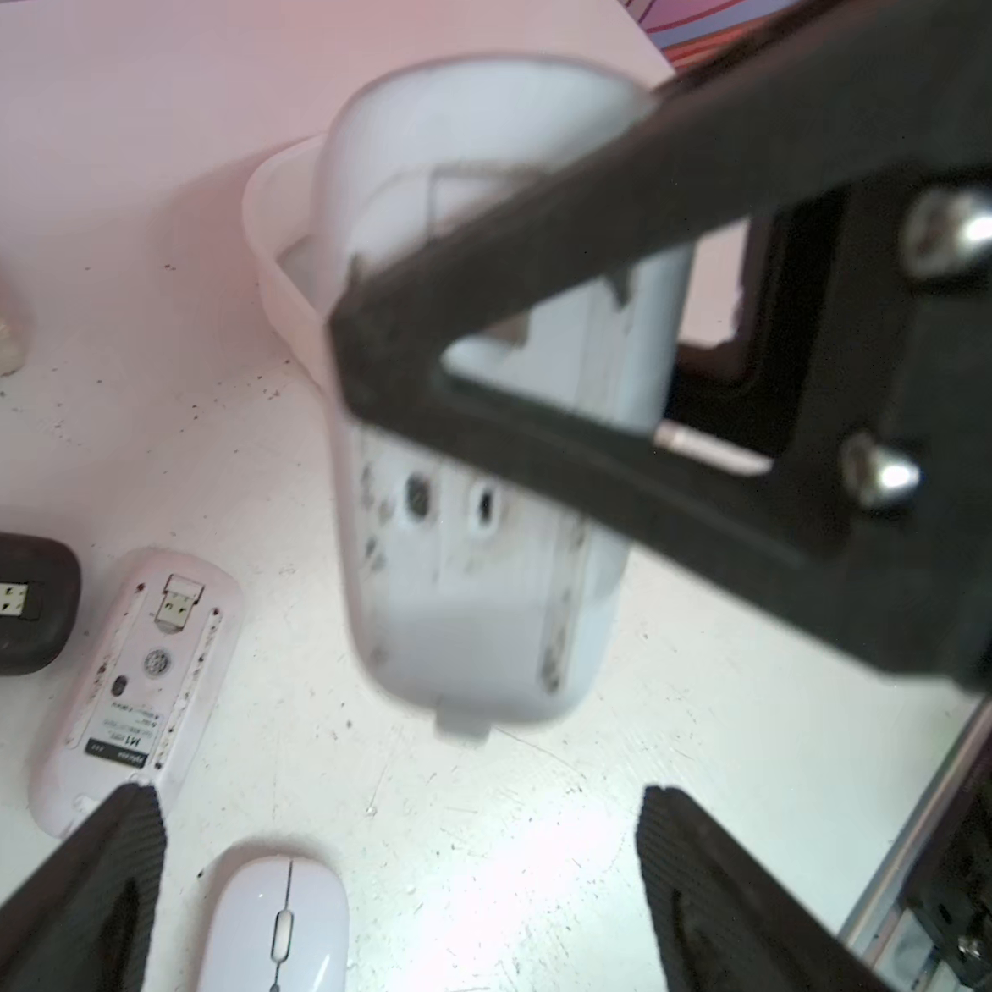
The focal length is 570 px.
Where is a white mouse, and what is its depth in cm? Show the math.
Pixel: (278, 936)
Endpoints: (208, 936), (348, 936)
Size in pixels = 348 - 208 = 140 px
True size ~ 5.4 cm
Distance = focal length * true size / size in pixels = 570 * 5.4 / 140 = 22.0 cm
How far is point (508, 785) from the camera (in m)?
0.287
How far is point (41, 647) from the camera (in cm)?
23.5
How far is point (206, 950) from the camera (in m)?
0.219
